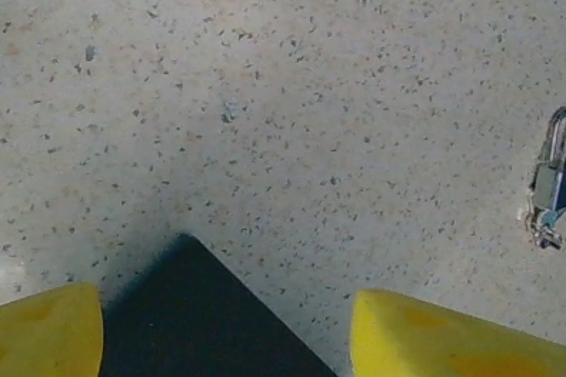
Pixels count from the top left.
The arm's lateral step to align the jaws with the padlock at pixel (555,179) is 20.8 cm to the right.
